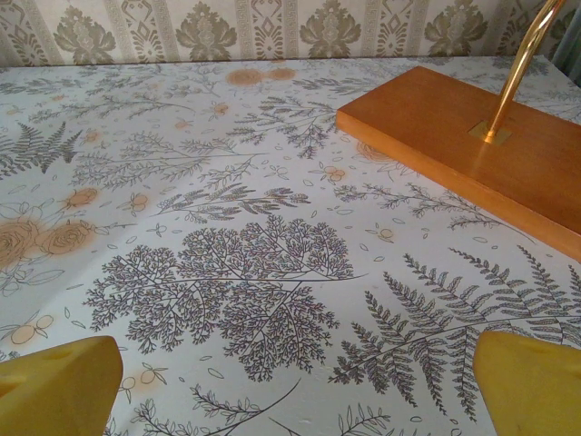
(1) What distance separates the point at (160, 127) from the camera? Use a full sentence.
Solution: The range from the camera to the point at (160, 127) is 31.6 centimeters.
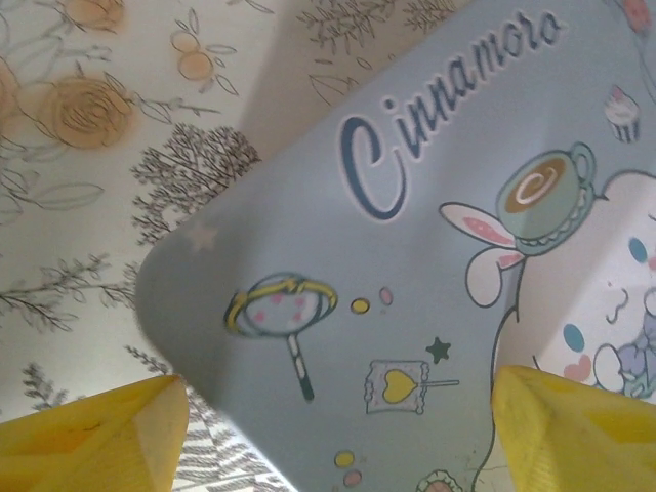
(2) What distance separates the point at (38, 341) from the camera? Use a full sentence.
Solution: The range from the camera to the point at (38, 341) is 12.7 centimeters.
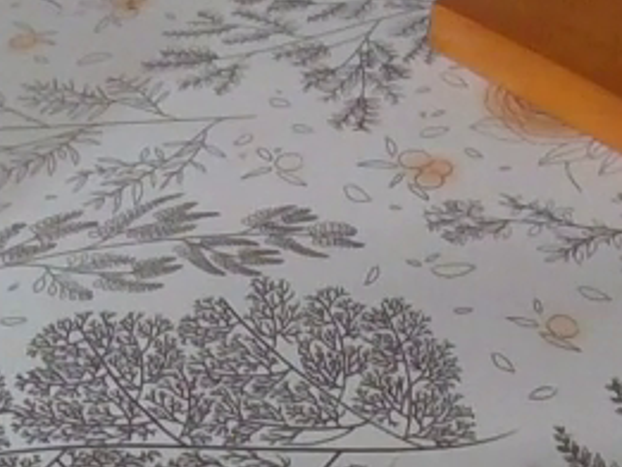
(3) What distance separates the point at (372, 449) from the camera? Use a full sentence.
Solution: The range from the camera to the point at (372, 449) is 20.3 centimeters.
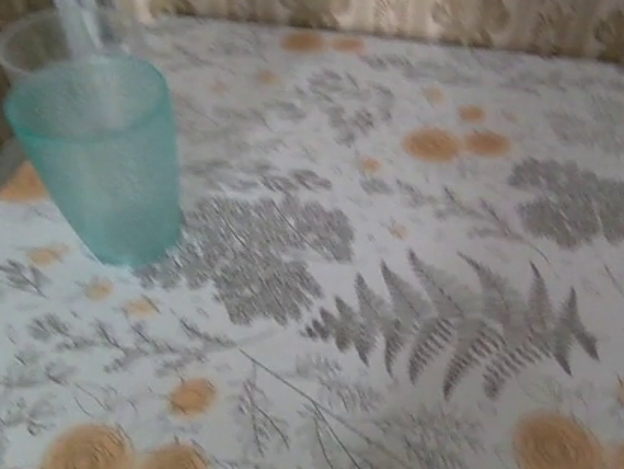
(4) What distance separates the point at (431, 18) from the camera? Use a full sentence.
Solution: The range from the camera to the point at (431, 18) is 54.8 centimeters.
